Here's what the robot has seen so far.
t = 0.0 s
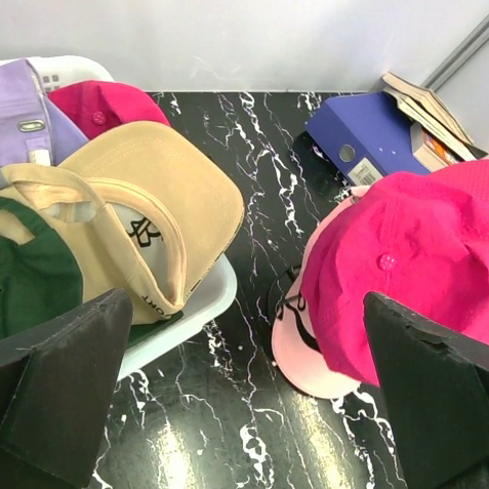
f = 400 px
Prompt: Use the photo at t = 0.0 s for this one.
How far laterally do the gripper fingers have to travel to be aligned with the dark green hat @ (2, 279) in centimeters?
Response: 23.0 centimeters left.

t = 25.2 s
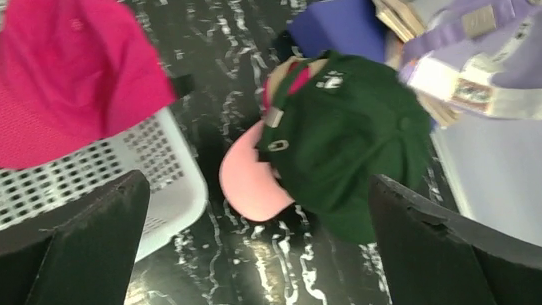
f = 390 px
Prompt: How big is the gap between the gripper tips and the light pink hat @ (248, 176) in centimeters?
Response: 35.9 centimeters.

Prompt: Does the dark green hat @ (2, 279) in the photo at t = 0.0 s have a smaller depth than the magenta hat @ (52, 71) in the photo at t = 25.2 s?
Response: Yes.

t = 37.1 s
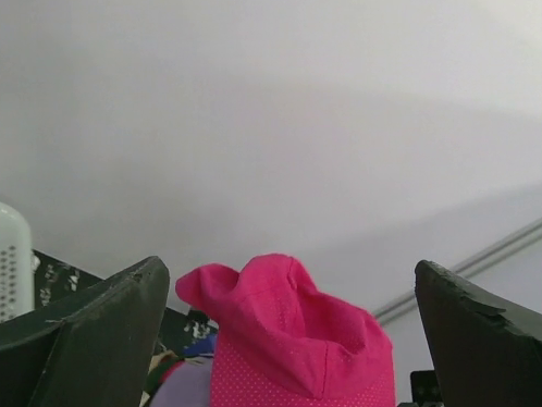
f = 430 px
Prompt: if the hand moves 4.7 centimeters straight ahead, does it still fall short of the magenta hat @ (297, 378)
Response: No.

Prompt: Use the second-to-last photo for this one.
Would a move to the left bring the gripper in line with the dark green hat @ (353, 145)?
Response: No.

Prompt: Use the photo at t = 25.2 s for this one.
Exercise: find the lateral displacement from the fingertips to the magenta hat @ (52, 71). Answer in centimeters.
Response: 24.2 centimeters left.

